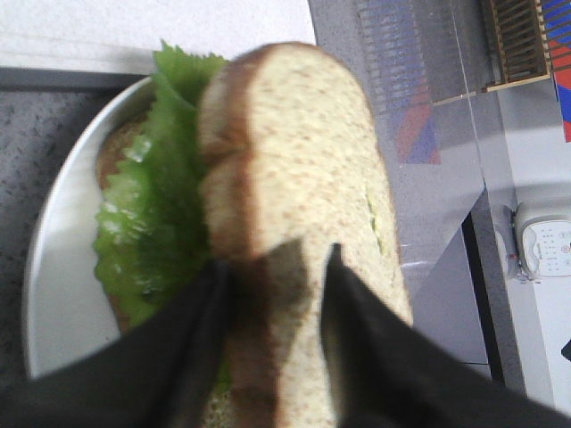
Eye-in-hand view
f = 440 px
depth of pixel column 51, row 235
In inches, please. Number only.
5.0
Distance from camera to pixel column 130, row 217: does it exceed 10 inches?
No.
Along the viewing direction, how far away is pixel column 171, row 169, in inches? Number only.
5.3
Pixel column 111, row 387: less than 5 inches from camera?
Yes.
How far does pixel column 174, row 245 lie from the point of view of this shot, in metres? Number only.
0.137
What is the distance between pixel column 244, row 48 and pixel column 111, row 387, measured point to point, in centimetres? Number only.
19.6
